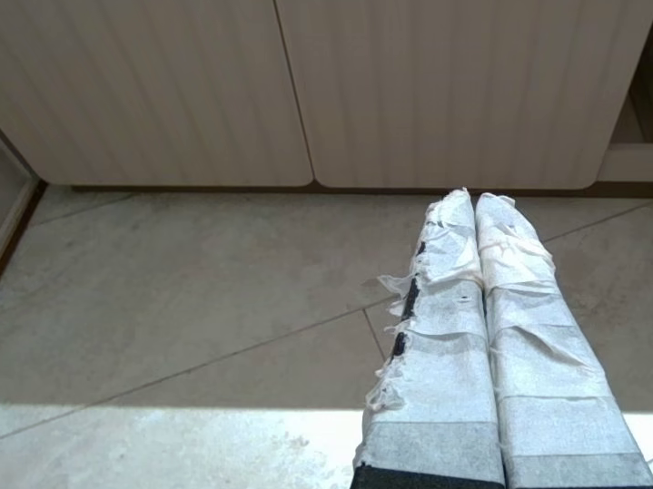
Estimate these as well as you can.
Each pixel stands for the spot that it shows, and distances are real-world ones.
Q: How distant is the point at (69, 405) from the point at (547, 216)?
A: 74.0 cm.
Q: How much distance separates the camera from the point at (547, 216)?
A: 91.4 cm.
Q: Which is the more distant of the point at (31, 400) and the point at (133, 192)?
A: The point at (133, 192).
